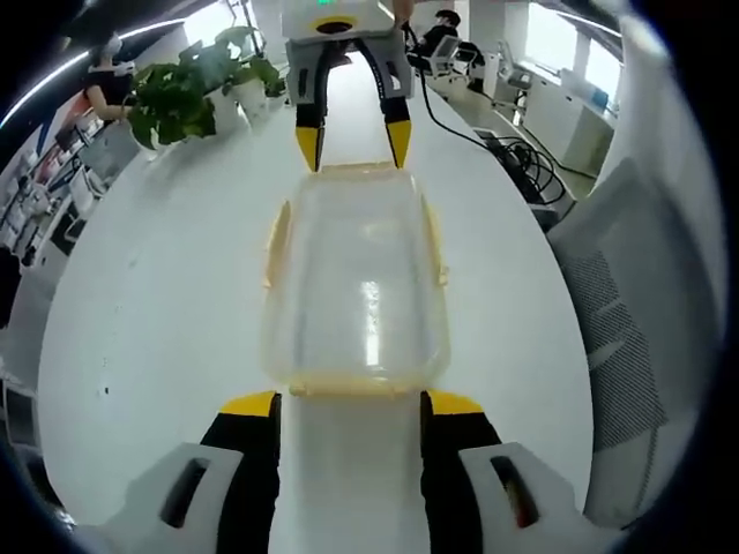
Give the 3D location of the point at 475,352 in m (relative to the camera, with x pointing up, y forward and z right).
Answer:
(-0.062, 0.185, 0.096)

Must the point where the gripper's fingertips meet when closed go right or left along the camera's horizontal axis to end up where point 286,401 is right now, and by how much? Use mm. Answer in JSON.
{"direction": "left", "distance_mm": 58}

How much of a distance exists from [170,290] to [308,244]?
0.192 metres

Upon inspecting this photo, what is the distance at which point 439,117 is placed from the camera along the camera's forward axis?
397 mm

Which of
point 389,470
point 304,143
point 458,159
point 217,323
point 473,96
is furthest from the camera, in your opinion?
point 473,96

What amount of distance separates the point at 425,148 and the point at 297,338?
1.070 ft

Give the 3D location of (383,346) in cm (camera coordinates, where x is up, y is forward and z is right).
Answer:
(-5.5, 19.3, 1.8)

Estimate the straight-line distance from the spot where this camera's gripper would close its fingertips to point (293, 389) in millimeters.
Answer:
83

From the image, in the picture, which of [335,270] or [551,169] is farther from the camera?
[551,169]

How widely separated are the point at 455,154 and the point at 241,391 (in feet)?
1.349

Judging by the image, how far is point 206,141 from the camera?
45.5 centimetres

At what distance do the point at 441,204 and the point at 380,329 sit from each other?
0.166 metres

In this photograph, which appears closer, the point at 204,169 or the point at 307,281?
the point at 307,281

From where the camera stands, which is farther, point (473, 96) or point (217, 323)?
point (473, 96)

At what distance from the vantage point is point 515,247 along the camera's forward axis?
234 mm

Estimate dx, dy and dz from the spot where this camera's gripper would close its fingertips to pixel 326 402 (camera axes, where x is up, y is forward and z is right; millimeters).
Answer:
(-46, 50, -25)

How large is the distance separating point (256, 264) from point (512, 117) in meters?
3.251

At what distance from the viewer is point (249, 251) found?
255 mm

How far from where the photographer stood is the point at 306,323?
0.207 meters

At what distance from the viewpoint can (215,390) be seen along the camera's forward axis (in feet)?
0.588

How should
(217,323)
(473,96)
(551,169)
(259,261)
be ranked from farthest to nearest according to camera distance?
(473,96)
(551,169)
(259,261)
(217,323)

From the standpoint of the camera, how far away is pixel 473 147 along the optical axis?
337 mm

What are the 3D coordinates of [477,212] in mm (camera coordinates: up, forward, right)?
(79, 261, 138)

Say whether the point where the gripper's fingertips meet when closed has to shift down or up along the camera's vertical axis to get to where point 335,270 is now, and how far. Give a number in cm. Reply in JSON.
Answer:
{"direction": "up", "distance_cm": 5.9}

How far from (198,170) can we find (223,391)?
1.412ft

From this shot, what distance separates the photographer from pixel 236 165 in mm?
356

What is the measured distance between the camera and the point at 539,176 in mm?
389
